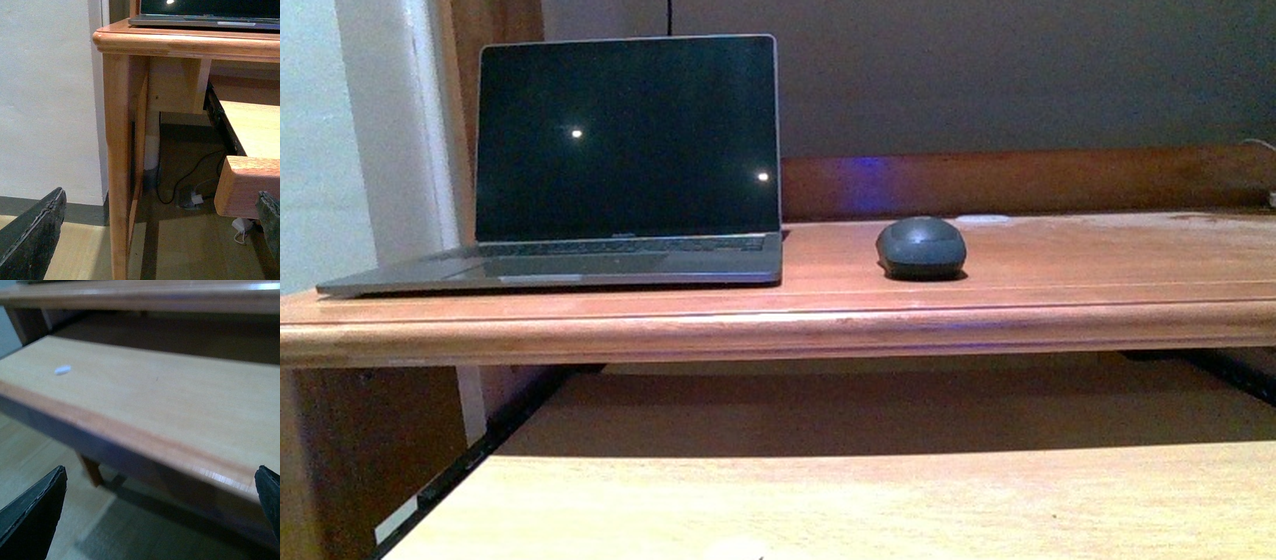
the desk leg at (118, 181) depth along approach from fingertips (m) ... 0.268
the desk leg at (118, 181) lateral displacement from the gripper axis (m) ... left by 0.045
